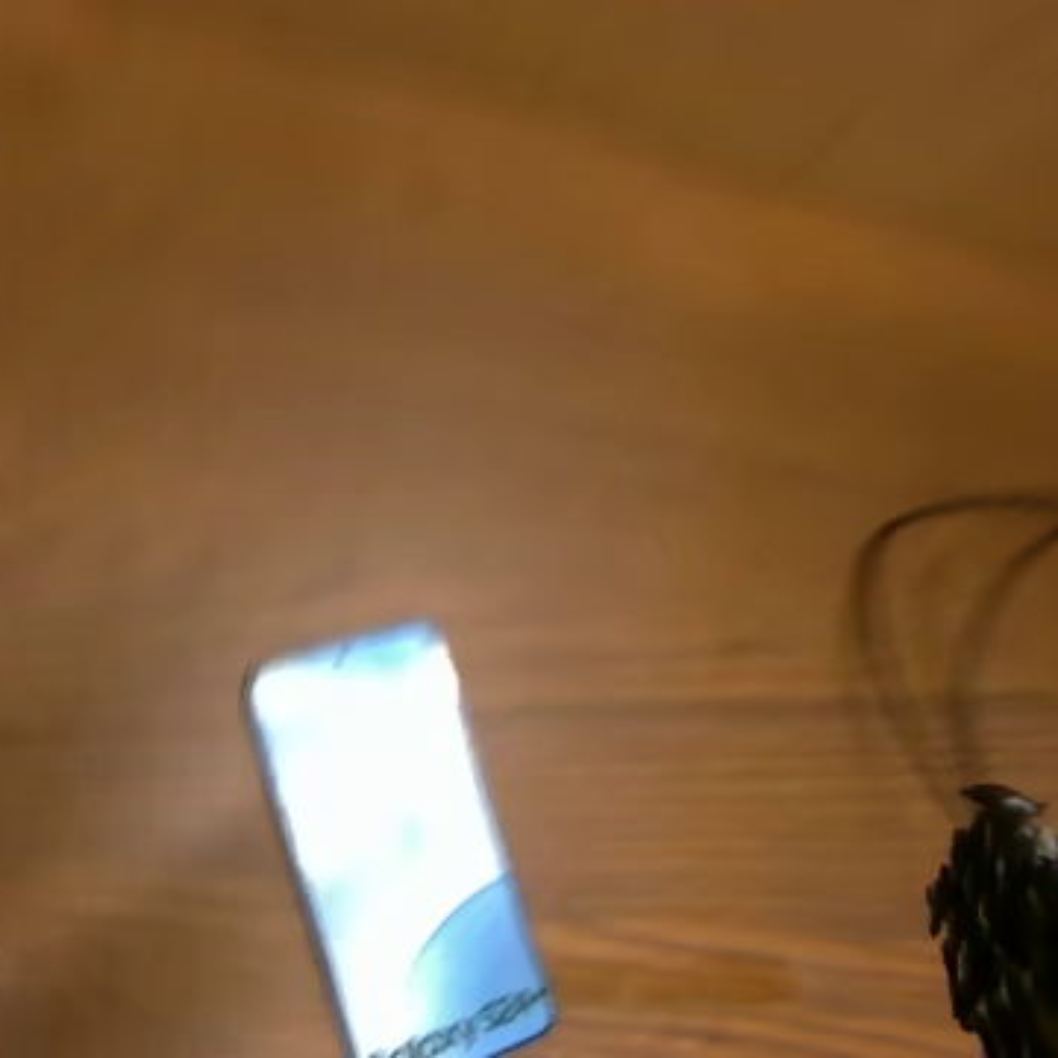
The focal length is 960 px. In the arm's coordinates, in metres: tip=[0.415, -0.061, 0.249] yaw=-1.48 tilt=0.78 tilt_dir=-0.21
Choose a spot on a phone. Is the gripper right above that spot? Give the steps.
Phone: at (357, 709)
Spot straight below the gripper: (213, 817)
Error right in the image ≈ 0.050 m
Error up in the image ≈ 0.040 m
Image right, in the arm's axes = (cos(yaw), sin(yaw)) = (cos(-1.48), sin(-1.48)) = (0.091, -0.996)
Image up, in the arm's axes = (-sin(yaw), cos(yaw)) = (0.996, 0.091)
Move = error right × image right + error up × image up = 0.050 × (0.091, -0.996) + 0.040 × (0.996, 0.091) = (0.044, -0.046) m
New position = tip + move = (0.415, -0.061) + (0.044, -0.046) = (0.459, -0.107) m
Length of the move = √(0.044² + (-0.046)²) = 0.064 m
Lined up (within 0.02 m)? 0.064 ≥ 0.02, so no
